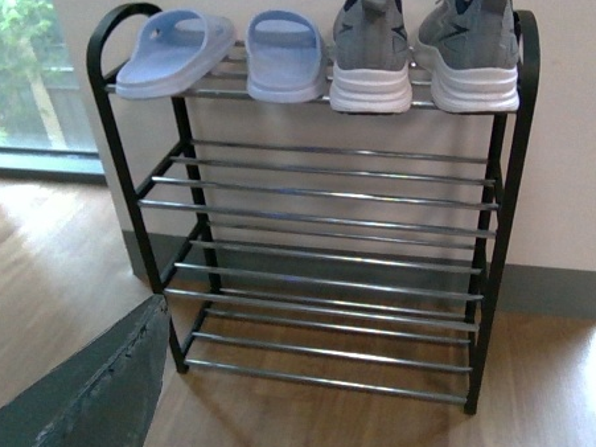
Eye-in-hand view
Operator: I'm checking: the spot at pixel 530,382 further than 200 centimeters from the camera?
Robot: No
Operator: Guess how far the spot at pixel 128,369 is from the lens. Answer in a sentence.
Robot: The camera's distance to the spot at pixel 128,369 comes out to 8.6 centimeters.
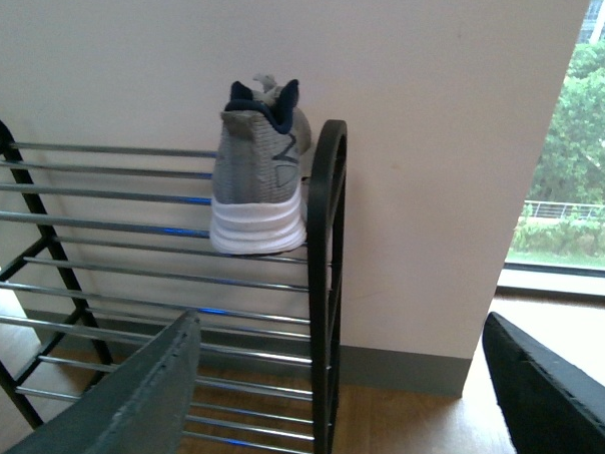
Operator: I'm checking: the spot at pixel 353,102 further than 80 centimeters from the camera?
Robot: No
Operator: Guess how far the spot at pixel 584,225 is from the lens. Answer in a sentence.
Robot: The camera's distance to the spot at pixel 584,225 comes out to 105.9 centimeters.
